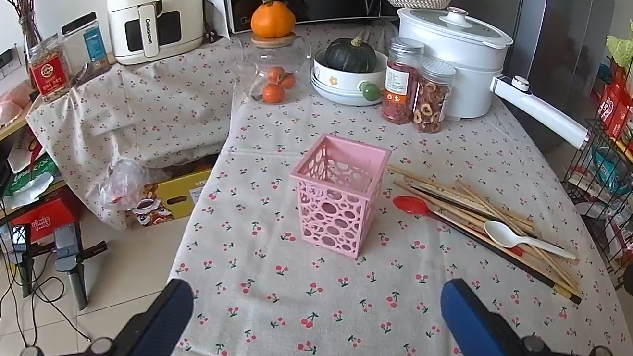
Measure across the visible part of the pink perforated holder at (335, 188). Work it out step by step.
True span ≈ 11.8 cm
Edges: (319, 244), (347, 139)
Span in pixels = sqrt((347 - 319)^2 + (244 - 139)^2) = 109 px
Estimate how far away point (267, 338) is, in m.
0.25
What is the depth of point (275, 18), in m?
0.44
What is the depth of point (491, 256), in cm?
31.0
